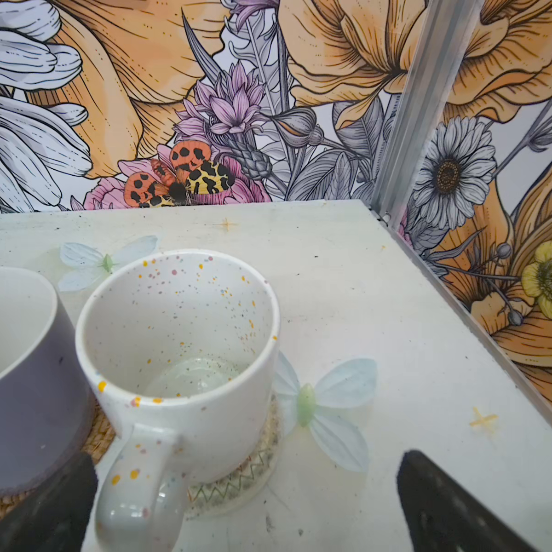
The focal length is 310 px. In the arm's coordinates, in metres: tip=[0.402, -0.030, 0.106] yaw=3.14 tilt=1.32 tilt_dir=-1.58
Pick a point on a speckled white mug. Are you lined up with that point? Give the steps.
Speckled white mug: pixel (178, 330)
Going straight down, the gripper lands at: (246, 547)
Gap right in the picture ≈ -0.045 m
Gap up in the picture ≈ 0.095 m
Picture right, in the arm's axes = (cos(yaw), sin(yaw)) = (cos(3.14), sin(3.14)) = (-1.000, 0.002)
Picture up, in the arm's axes = (-sin(yaw), cos(yaw)) = (-0.002, -1.000)
Move = gap right · picture right + gap up · picture up = -0.045 · (-1.000, 0.002) + 0.095 · (-0.002, -1.000) = (0.045, -0.095) m
Target = tip + move = (0.402, -0.030) + (0.045, -0.095) = (0.447, -0.125) m
Distance to move = √(0.045² + (-0.095)²) = 0.105 m
Lined up (within 0.02 m)? 0.105 ≥ 0.02, so no
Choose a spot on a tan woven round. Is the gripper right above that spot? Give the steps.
Tan woven round: pixel (101, 435)
Going straight down, the gripper lands at: (246, 547)
Gap right in the picture ≈ -0.093 m
Gap up in the picture ≈ 0.052 m
Picture right, in the arm's axes = (cos(yaw), sin(yaw)) = (cos(3.14), sin(3.14)) = (-1.000, 0.002)
Picture up, in the arm's axes = (-sin(yaw), cos(yaw)) = (-0.002, -1.000)
Move = gap right · picture right + gap up · picture up = -0.093 · (-1.000, 0.002) + 0.052 · (-0.002, -1.000) = (0.093, -0.052) m
Target = tip + move = (0.402, -0.030) + (0.093, -0.052) = (0.495, -0.082) m
Distance to move = √(0.093² + (-0.052)²) = 0.107 m
Lined up (within 0.02 m)? 0.107 ≥ 0.02, so no
